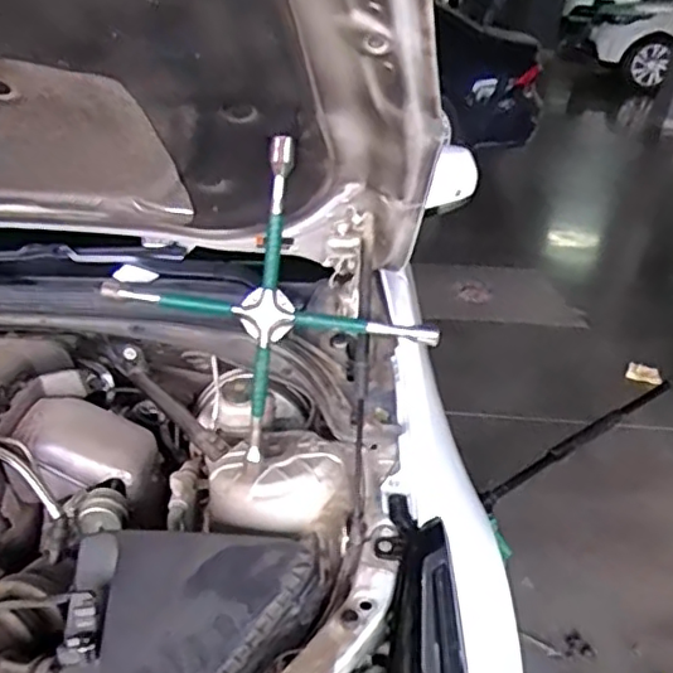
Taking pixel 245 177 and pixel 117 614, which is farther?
pixel 245 177

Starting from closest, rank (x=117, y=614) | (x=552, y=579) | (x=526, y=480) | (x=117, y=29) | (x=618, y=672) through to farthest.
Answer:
(x=117, y=29)
(x=117, y=614)
(x=618, y=672)
(x=552, y=579)
(x=526, y=480)

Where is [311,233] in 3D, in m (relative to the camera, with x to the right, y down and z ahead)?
(-0.040, -0.166, 1.167)

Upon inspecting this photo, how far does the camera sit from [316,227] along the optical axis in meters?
1.154

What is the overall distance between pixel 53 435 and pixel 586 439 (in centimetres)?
198.9

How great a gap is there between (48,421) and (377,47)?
31.25 inches

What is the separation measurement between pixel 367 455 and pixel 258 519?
20.3cm

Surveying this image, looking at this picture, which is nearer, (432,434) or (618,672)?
(432,434)

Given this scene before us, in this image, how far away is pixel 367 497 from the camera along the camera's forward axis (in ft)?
3.264

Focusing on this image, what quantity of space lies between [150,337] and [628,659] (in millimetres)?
1489

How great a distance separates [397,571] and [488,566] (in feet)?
0.542

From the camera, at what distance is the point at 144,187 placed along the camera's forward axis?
3.397ft

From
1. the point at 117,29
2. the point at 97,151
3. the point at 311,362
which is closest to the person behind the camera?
the point at 117,29

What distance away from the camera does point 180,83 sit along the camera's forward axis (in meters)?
0.780

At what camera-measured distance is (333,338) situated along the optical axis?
129.1 centimetres

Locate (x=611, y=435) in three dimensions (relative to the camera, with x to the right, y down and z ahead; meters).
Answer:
(0.997, 0.361, 2.596)

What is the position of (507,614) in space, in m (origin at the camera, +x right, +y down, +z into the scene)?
(0.232, 0.379, 0.960)

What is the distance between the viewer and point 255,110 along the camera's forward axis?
0.820m

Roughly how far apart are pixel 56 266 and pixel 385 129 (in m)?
0.866

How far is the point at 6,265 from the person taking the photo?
4.370 ft

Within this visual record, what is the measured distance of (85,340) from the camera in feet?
4.535

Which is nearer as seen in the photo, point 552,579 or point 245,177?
point 245,177

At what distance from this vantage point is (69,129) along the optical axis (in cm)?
90.0
